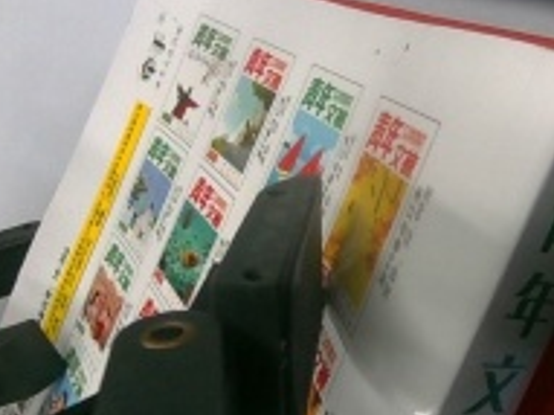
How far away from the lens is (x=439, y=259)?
79 millimetres

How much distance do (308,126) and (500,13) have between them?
0.239ft

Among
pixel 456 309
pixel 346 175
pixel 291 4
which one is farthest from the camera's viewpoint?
pixel 291 4

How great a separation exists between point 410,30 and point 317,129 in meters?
0.030

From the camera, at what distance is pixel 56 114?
317 mm

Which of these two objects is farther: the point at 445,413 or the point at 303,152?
the point at 303,152

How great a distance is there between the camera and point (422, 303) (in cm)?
8.1

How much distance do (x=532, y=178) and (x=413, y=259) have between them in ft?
0.070

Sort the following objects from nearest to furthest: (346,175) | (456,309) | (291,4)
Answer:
(456,309), (346,175), (291,4)

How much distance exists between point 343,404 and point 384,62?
5.3 cm

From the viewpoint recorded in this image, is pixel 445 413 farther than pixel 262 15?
No

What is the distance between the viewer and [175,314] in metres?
0.073

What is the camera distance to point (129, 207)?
0.201 metres

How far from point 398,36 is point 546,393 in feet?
0.208

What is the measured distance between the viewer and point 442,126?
0.270ft

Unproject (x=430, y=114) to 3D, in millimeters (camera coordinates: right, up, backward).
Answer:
(21, 13, -85)

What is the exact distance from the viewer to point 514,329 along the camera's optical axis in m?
0.075

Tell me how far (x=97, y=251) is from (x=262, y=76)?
0.091 m

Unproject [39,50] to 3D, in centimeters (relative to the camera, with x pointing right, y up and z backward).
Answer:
(-11.9, 8.0, -34.2)

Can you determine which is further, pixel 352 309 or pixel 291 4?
pixel 291 4

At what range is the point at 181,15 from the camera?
19.9 cm

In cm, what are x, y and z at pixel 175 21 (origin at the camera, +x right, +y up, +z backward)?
(-3.0, 5.7, -20.0)

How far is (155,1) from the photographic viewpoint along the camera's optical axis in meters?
0.215
